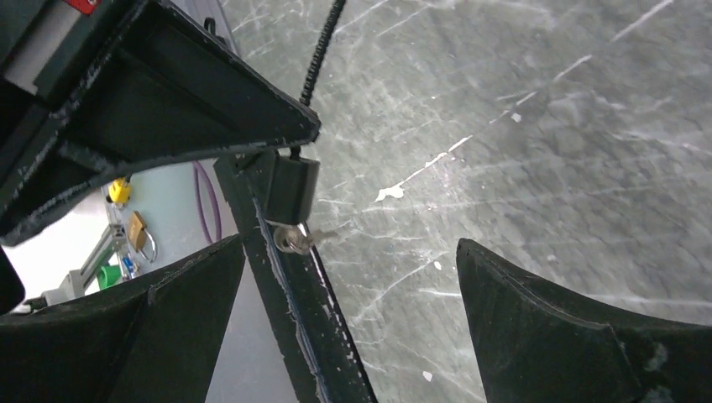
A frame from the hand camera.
[request] Depth to the spot at pixel (451, 337), please.
[reply] Around 32.6 cm.
[request] Depth to the spot at pixel (458, 67), please.
[reply] Around 31.4 cm.
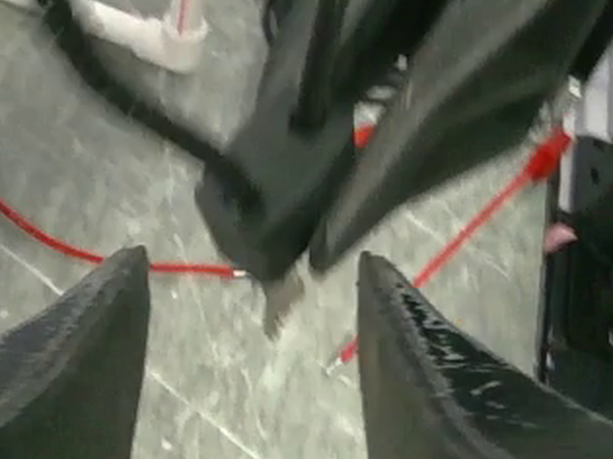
[request] Depth to the spot at pixel (392, 176), please.
[reply] Around 17.3 cm.
[request] Depth to the spot at pixel (193, 386), please.
[reply] Around 53.3 cm.
